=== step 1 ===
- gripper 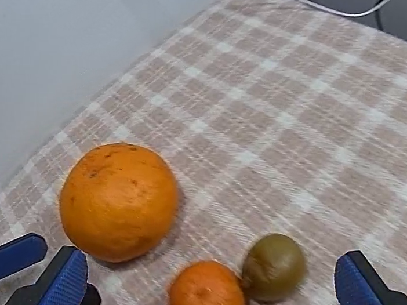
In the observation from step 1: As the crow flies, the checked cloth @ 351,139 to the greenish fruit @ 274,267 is 10.2 centimetres.
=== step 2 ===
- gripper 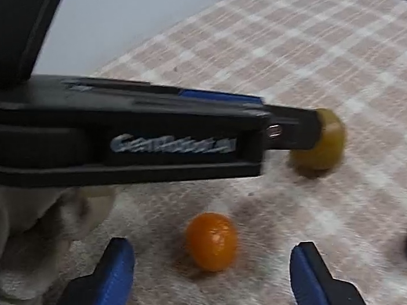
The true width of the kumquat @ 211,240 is 2.5 centimetres.
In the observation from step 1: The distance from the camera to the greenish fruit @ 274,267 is 16.1 centimetres.
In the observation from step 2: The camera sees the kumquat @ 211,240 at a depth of 16.3 centimetres.
